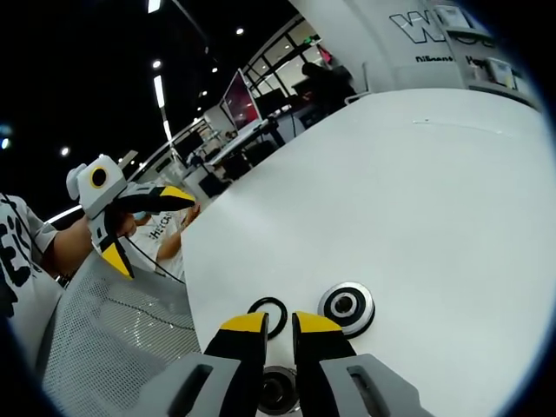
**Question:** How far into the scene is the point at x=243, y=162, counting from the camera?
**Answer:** 297.2 centimeters

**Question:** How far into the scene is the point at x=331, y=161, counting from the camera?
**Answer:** 34.6 centimeters

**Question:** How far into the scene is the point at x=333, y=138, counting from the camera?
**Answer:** 45.1 centimeters

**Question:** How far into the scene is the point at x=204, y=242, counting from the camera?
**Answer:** 37.1 centimeters

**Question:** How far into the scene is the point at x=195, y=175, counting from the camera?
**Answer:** 298.1 centimeters

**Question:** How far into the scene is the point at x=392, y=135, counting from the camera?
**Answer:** 29.8 centimeters

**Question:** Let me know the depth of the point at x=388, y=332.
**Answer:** 9.6 centimeters

